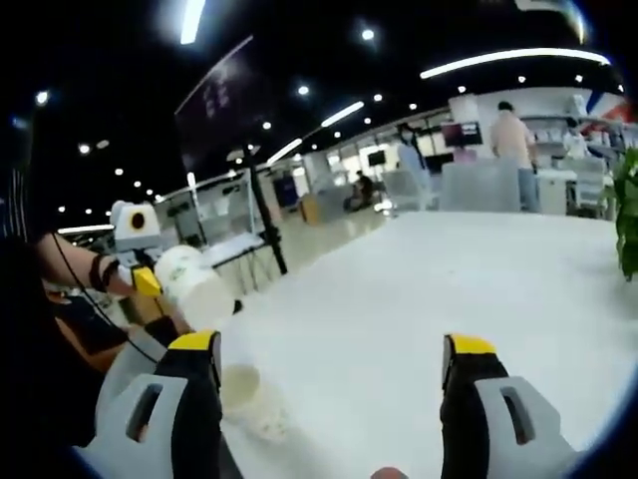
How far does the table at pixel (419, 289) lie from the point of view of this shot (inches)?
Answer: Estimated at 17.9 inches.
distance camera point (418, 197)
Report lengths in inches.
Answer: Around 77.6 inches.
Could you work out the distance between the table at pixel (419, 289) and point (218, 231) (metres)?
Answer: Around 6.085 metres.
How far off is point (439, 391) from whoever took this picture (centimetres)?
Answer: 20.4 centimetres.
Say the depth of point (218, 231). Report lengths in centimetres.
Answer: That's 548.8 centimetres.
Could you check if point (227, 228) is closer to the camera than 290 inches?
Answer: Yes.
